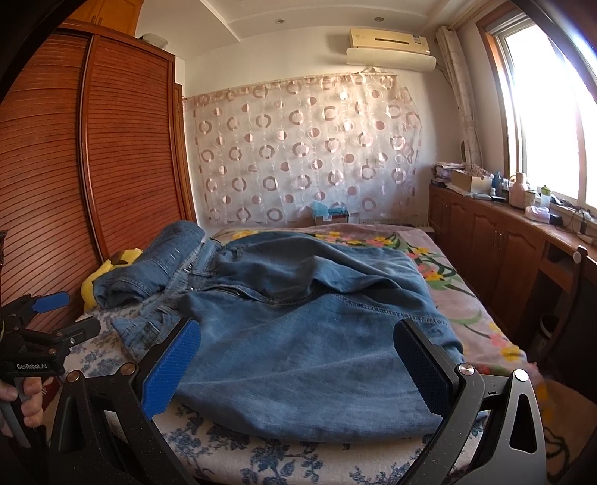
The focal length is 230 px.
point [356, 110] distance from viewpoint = 1.61 metres
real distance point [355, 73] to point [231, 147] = 1.32 metres
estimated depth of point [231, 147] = 1.88 metres
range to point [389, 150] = 1.70 metres
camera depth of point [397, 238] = 1.16 metres
